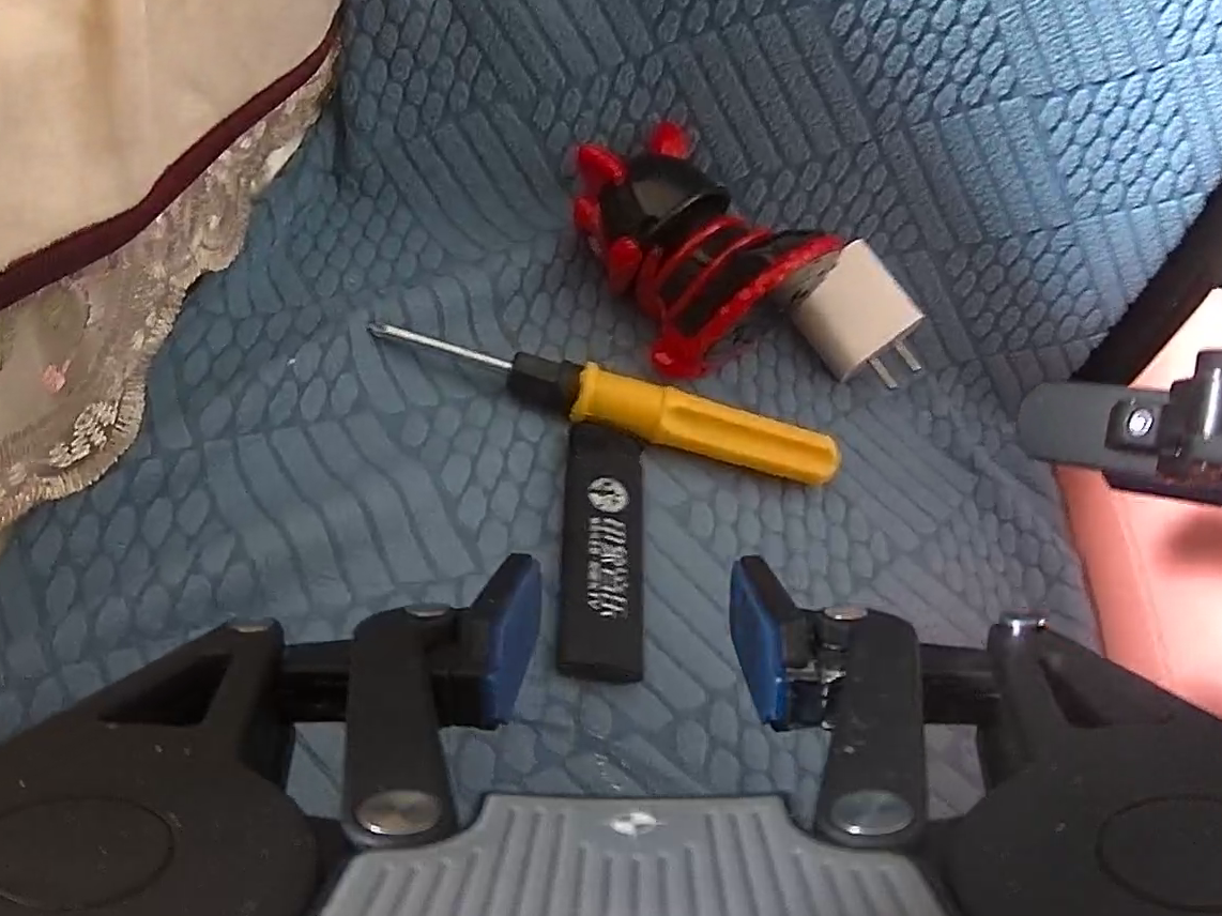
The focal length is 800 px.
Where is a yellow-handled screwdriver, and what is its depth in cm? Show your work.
Position in the image: (659, 414)
Opposite edges: (370, 332), (838, 464)
Size in pixels = √((838 - 370)² + (464 - 332)²) = 486 px
True size ≈ 16.7 cm
Distance from the camera = focal length · true size / size in pixels = 800 · 16.7 / 486 = 27.5 cm
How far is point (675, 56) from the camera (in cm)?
28.9
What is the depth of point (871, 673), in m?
0.085
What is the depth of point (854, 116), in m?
0.295
